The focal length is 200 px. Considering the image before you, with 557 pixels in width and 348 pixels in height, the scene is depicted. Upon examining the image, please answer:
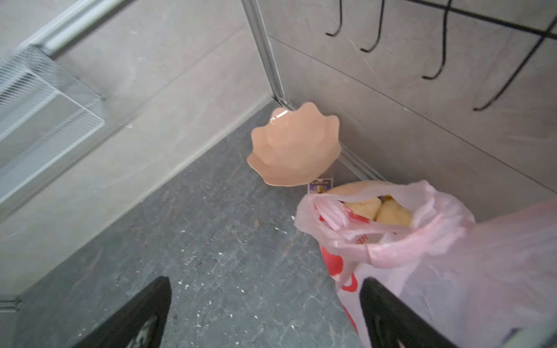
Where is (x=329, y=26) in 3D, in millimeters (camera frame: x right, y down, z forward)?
(118, -256, 361)

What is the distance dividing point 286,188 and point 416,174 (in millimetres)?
286

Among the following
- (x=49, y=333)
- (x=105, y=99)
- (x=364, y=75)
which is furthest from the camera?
(x=49, y=333)

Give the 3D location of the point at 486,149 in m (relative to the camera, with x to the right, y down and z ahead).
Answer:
(0.287, -0.030, 0.254)

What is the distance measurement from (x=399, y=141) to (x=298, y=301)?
36.1cm

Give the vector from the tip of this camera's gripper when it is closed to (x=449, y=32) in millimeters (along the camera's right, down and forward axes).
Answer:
(206, -198, 123)

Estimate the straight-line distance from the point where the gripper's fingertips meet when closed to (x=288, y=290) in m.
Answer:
0.37

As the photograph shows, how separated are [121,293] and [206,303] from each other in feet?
0.94

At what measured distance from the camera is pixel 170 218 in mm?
613

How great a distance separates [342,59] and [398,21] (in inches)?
5.06

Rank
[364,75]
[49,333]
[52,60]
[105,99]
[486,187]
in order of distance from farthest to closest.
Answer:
[49,333] → [105,99] → [52,60] → [364,75] → [486,187]

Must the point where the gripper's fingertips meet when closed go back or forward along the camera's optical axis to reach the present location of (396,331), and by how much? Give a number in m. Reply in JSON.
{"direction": "back", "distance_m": 0.024}

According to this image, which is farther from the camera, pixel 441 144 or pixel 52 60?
pixel 52 60

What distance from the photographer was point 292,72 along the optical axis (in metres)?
0.58

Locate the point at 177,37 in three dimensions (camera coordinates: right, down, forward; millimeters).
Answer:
(-225, -326, 494)

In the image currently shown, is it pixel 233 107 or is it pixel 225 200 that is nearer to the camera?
pixel 225 200

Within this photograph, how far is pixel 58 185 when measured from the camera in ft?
1.84

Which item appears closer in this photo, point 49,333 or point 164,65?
point 164,65

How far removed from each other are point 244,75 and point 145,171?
1.496 ft

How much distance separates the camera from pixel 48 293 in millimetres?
640

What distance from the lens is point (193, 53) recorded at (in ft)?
1.75

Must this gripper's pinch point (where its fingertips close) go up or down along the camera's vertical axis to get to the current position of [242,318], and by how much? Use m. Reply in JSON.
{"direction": "down", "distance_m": 0.241}

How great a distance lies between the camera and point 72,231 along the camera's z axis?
665 millimetres

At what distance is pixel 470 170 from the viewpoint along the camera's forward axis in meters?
0.29

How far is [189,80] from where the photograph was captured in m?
0.57

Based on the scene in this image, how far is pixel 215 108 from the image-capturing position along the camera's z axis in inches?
26.07

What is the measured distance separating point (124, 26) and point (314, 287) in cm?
67.2
